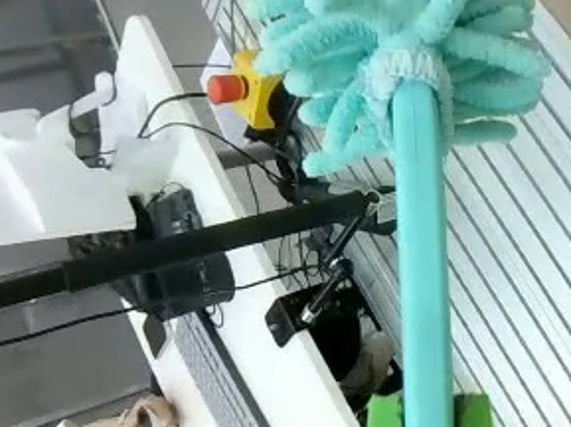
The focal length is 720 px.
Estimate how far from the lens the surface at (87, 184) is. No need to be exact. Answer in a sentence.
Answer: The camera is 38in from the surface at (87, 184).
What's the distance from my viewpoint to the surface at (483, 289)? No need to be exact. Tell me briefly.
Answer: Close to 28in.
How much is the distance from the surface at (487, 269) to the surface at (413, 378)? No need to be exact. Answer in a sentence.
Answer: The distance is about 23in.
